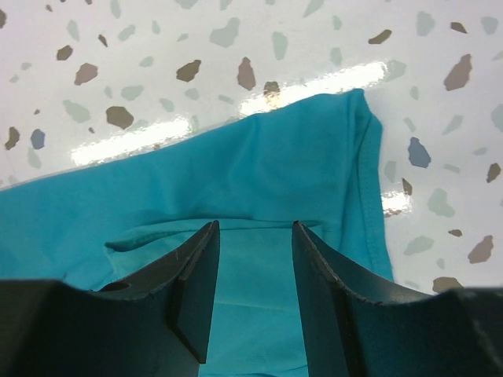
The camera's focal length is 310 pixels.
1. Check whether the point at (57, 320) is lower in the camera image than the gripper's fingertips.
yes
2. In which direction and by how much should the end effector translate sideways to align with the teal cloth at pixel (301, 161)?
right: 29 mm
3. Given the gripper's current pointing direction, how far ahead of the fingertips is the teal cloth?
approx. 59 mm
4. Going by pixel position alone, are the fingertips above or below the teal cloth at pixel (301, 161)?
below
